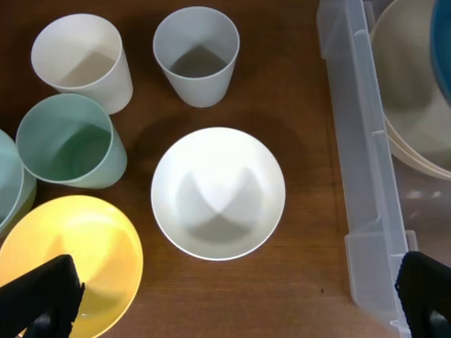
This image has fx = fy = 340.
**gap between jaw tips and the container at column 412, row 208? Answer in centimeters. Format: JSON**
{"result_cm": 31.1}

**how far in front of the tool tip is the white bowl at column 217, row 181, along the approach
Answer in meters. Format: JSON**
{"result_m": 0.228}

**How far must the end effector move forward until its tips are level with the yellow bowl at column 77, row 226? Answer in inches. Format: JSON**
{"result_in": 7.4}

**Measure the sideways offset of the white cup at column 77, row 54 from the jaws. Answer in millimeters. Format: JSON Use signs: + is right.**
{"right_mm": -166}

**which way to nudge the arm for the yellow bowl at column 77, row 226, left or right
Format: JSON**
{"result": "left"}

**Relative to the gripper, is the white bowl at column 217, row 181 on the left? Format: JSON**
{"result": true}

